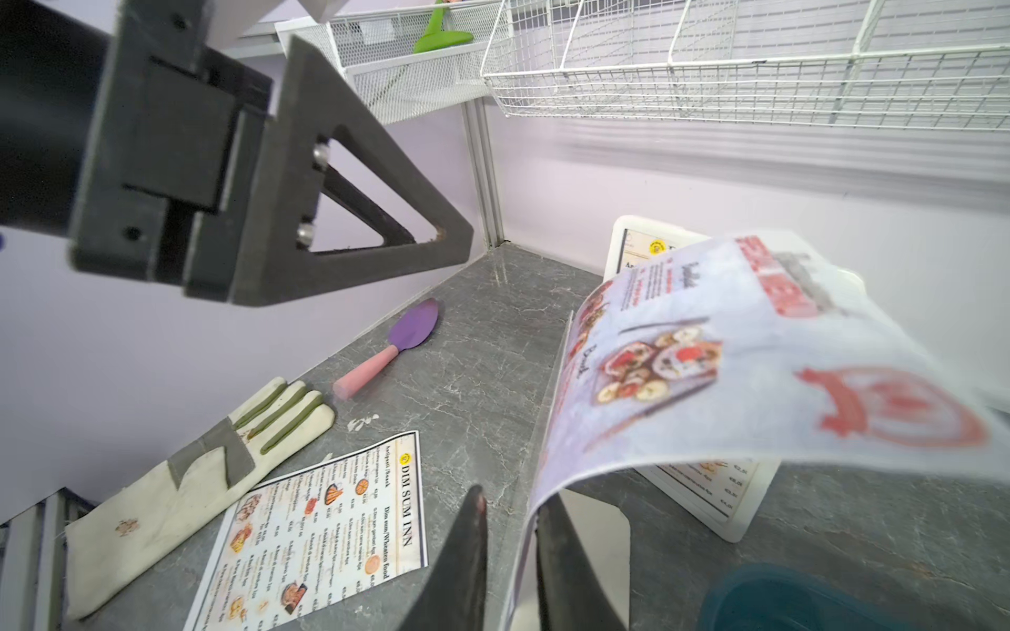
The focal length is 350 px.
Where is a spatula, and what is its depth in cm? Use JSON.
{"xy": [393, 349], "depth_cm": 52.3}
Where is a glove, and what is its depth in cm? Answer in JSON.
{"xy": [191, 481], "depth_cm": 40.1}
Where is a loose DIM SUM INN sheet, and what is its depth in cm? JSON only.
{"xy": [327, 536], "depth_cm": 34.1}
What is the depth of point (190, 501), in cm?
38.2
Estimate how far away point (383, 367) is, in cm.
50.2
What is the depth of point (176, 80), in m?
0.079
